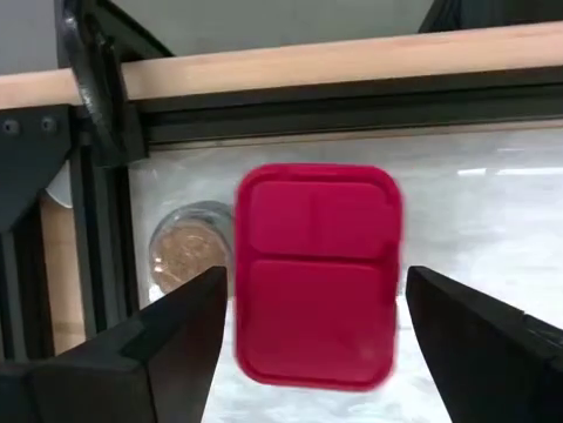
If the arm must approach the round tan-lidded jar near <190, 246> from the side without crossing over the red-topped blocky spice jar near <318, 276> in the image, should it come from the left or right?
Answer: left
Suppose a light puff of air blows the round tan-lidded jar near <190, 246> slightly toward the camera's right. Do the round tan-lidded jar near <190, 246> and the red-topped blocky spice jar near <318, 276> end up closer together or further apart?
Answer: closer together
